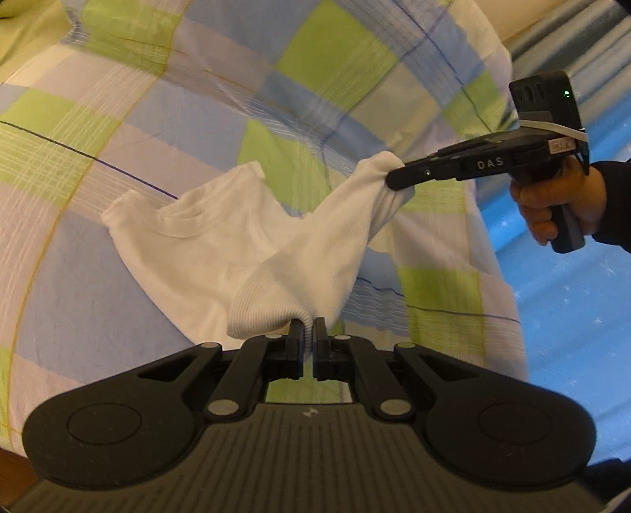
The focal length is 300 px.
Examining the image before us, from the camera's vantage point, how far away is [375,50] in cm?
38.6

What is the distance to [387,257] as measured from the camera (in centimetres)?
51.0

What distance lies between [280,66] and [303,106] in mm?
91

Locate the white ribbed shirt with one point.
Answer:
[205,241]

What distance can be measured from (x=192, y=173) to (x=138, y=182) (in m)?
0.073

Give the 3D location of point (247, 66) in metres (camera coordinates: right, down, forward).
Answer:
(-0.096, -0.280, 0.375)

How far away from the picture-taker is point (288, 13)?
311 mm

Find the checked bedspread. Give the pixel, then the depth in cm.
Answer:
(158, 111), 33.2 cm

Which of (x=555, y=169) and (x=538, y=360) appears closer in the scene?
(x=555, y=169)

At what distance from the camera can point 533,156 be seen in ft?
0.463

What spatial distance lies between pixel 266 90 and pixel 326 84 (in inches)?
3.89

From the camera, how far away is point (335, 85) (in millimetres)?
436

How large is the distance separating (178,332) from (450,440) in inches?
9.22

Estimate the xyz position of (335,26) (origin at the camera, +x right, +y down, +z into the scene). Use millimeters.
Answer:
(38, -337, 343)

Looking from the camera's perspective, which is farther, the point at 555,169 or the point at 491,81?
the point at 491,81

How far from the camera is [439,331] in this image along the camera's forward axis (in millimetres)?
458

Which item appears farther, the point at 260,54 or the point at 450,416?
the point at 260,54

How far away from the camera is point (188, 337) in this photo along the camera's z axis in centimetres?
22.2

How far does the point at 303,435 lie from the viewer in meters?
0.052
